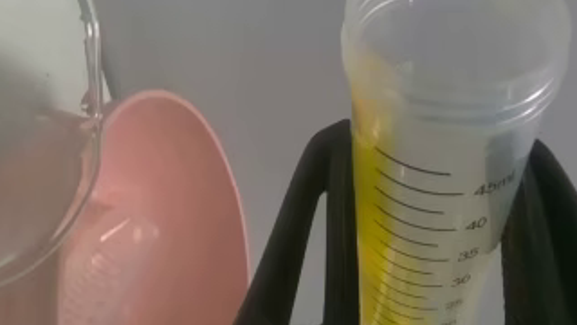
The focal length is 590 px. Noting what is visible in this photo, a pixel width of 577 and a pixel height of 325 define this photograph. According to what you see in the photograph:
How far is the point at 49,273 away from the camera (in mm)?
166

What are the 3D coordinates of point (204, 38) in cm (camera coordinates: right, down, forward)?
(-4.2, -6.4, 31.4)

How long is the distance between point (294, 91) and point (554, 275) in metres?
0.24

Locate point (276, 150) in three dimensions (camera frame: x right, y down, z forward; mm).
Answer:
(-5, -6, 332)

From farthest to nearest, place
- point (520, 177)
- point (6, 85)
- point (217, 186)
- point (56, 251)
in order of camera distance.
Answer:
point (217, 186)
point (6, 85)
point (56, 251)
point (520, 177)

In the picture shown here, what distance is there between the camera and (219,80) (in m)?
0.32

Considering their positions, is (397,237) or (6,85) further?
(6,85)

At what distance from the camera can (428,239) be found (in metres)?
0.11

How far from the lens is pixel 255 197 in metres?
0.35

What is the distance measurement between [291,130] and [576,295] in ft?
0.83

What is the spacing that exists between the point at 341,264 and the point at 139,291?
0.697 feet

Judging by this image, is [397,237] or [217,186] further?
[217,186]

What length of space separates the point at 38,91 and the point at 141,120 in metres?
0.06

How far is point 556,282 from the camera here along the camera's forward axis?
81mm

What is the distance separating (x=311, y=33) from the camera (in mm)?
302

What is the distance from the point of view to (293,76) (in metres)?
0.31

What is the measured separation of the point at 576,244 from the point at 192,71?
0.864 ft

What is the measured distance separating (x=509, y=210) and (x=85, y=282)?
0.676 ft

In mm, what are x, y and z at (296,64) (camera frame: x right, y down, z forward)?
(6, -51, 310)

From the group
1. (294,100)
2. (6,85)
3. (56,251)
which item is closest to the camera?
(56,251)

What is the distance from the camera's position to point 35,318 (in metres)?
0.17

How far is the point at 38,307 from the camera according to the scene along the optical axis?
0.17m

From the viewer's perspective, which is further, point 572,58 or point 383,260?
point 572,58
